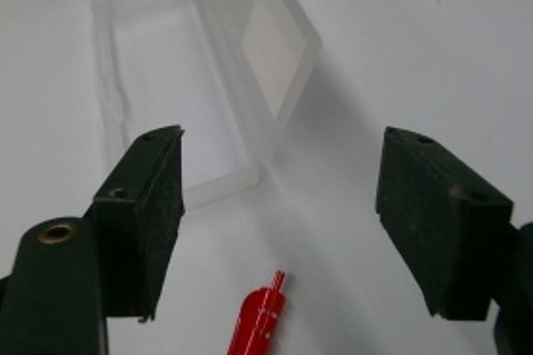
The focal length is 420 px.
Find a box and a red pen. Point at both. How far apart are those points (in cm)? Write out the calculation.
Box: pixel (209, 39), depth: about 28.0 cm
Red pen: pixel (262, 308), depth: about 17.0 cm
Difference across the image: about 13.7 cm
Depth difference = 28.0 - 17.0 = 11.0 cm
Distance = sqrt(difference across the image^2 + depth difference^2) = sqrt(13.7^2 + 11.0^2) = 17.6 cm
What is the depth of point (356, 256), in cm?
18.2
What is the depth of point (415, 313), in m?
0.165
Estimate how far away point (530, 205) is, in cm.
18.1
